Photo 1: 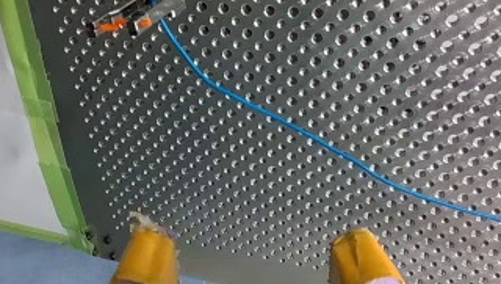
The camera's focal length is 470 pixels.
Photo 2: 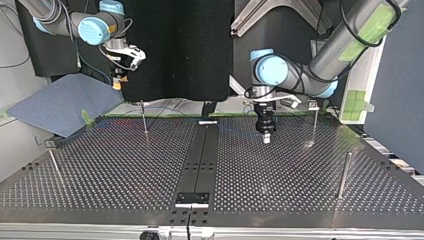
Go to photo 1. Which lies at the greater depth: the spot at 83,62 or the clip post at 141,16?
spot at 83,62

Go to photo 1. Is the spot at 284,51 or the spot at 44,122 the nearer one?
spot at 284,51

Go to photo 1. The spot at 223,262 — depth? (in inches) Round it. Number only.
23

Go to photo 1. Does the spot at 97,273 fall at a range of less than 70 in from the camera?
yes

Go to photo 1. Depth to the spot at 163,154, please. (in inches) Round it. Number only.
20

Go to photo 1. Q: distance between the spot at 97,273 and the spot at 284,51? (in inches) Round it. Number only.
22

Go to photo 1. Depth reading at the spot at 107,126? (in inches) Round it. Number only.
20

